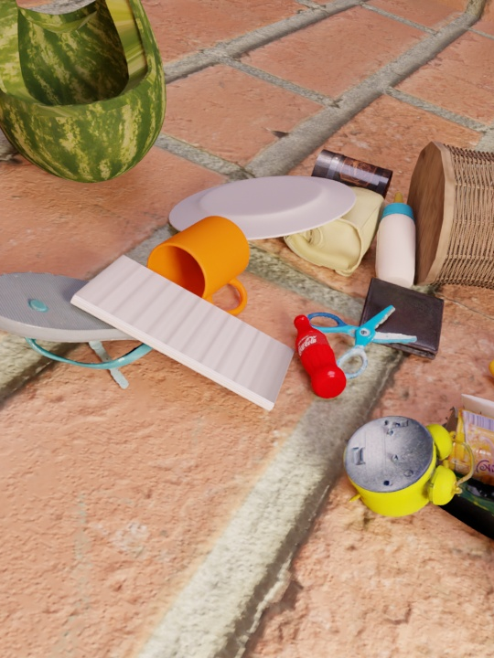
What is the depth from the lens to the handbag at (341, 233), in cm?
112.6
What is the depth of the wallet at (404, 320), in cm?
102.6
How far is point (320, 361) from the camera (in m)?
0.889
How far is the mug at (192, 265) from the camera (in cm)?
95.1
